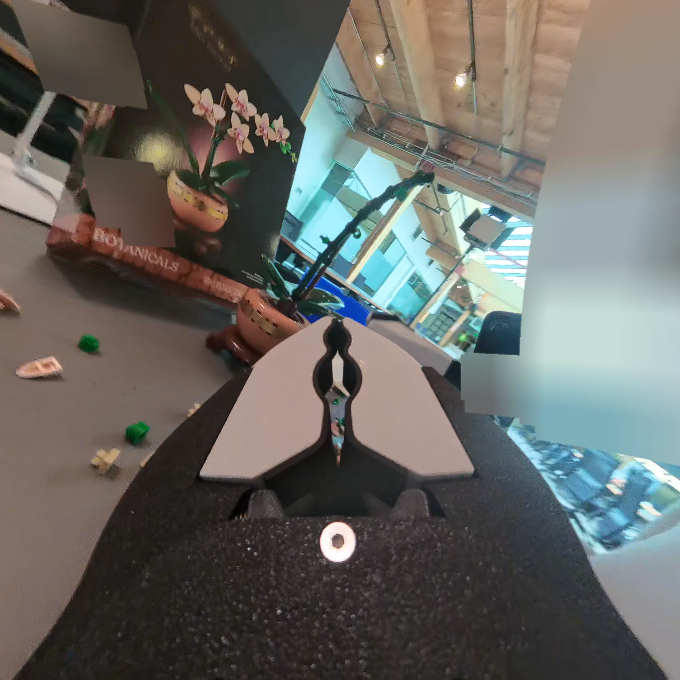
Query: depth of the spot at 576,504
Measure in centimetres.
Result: 346.7
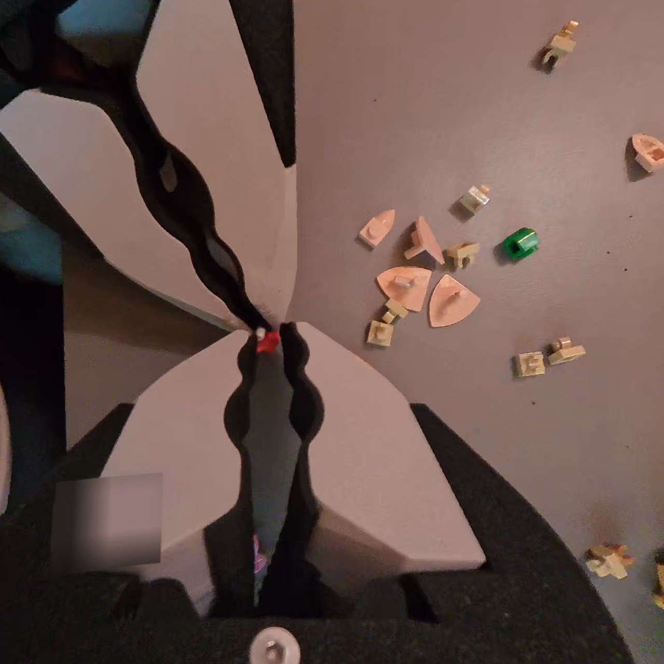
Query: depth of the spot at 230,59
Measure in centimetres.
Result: 9.6
